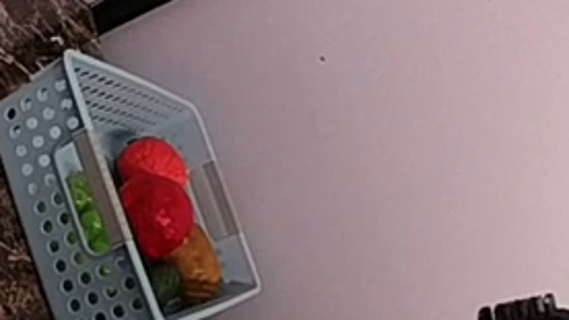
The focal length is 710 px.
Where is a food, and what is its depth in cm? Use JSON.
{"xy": [157, 205], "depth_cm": 60.4}
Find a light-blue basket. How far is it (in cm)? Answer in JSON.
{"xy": [71, 122], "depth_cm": 47.1}
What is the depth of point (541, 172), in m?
0.70
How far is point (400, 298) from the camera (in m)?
0.73
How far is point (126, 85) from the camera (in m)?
0.59
